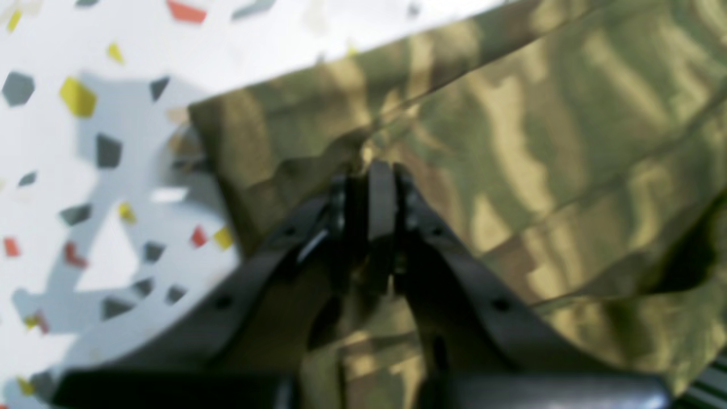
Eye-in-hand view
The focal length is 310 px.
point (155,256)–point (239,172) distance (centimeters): 4.6
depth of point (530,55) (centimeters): 14.8
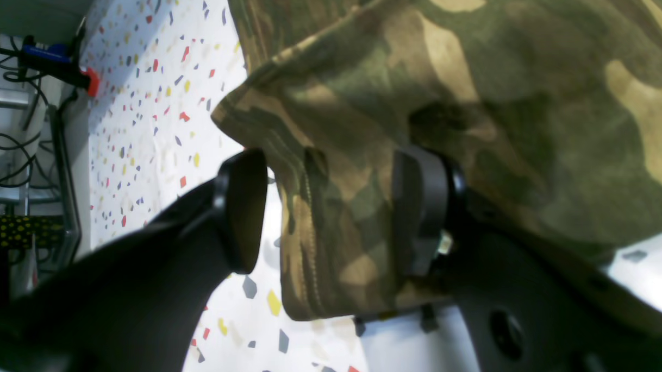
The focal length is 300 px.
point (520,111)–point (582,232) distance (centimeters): 4.1
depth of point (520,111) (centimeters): 9.3
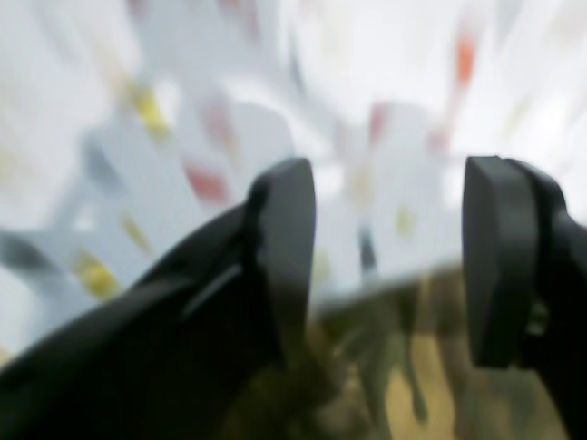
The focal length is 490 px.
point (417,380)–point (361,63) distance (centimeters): 10.1
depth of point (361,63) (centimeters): 14.0
